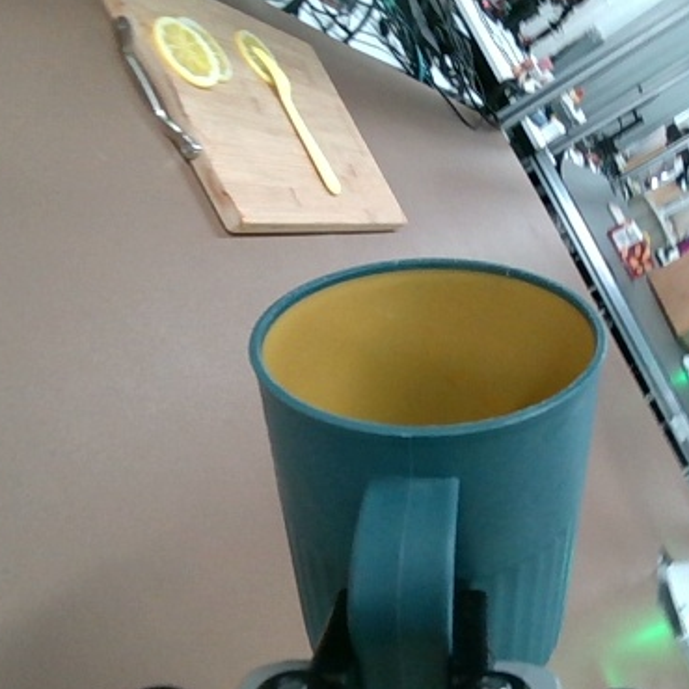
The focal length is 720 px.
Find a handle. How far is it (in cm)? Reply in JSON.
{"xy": [405, 537], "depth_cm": 12.2}
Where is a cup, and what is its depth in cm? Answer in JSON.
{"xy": [431, 386], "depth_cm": 20.2}
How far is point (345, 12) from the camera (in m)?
1.044
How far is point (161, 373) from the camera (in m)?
0.416
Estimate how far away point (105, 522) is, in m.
0.339
